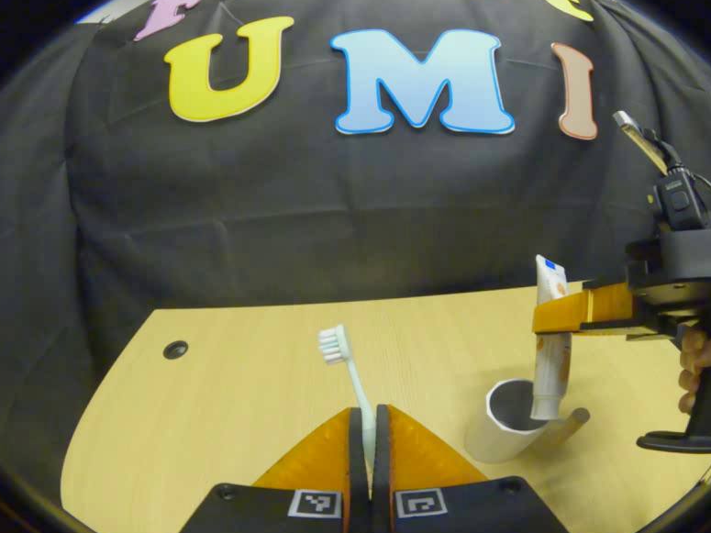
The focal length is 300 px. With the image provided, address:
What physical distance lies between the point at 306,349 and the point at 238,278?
337 millimetres

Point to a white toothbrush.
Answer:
(361, 398)

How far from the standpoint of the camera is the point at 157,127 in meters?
0.54

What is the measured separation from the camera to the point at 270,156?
1.990 ft

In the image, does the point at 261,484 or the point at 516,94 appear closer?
the point at 261,484

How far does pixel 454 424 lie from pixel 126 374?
24.07 inches

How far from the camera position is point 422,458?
0.08 metres

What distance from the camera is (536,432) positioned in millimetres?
212

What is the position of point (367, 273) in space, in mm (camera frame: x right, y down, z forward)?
(29, 20, 727)

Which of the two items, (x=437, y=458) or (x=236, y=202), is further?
(x=236, y=202)

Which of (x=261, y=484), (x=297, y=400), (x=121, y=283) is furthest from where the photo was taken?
(x=121, y=283)

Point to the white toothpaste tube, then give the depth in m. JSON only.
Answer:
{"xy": [551, 340], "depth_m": 0.202}

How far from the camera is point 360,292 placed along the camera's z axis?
746mm

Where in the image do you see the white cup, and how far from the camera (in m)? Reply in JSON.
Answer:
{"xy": [507, 417], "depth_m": 0.301}

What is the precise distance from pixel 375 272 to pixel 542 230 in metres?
0.49

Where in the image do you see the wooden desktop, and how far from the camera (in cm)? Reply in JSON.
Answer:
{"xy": [238, 404], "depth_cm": 38.1}

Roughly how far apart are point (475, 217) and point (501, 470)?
0.62 metres

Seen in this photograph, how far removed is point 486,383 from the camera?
38.8cm

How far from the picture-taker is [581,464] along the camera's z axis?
0.681 feet

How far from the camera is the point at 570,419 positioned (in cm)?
24.0

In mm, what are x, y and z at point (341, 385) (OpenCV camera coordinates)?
(-23, 207, 417)
